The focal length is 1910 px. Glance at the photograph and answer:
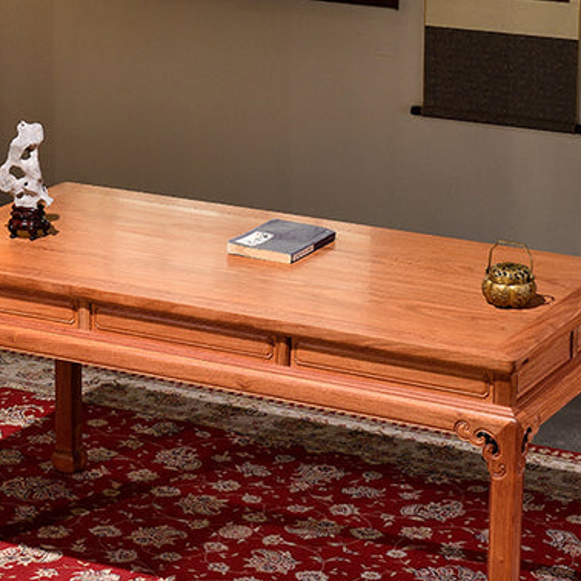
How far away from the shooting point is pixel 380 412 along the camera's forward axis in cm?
416

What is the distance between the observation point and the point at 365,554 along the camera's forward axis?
5024 mm

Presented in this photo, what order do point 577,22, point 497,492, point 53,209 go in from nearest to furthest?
point 497,492, point 53,209, point 577,22

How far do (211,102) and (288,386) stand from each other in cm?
326

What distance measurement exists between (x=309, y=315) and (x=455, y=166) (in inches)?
112

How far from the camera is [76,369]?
5490 mm

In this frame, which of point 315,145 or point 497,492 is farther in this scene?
point 315,145

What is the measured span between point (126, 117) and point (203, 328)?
131 inches

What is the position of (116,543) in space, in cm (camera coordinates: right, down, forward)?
(-46, 67, 505)

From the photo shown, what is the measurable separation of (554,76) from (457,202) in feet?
1.99

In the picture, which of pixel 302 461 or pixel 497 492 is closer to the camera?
pixel 497 492

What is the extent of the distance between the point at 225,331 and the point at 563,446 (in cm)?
186

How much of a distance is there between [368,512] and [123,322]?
1.18 m

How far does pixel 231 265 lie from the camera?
4616 mm

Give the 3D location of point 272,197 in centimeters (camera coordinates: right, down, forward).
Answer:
(-7, -36, 734)

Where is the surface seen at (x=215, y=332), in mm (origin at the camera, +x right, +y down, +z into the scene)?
(-169, 96, 4329)

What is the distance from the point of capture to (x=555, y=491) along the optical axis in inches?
216

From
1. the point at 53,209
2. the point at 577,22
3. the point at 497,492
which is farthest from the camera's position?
the point at 577,22

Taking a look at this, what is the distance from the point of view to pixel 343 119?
7.14m

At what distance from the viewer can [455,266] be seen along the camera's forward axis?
4.67 meters

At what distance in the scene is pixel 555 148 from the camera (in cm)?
680

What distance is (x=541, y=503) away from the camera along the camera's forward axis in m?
5.38

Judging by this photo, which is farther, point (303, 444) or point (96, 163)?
point (96, 163)
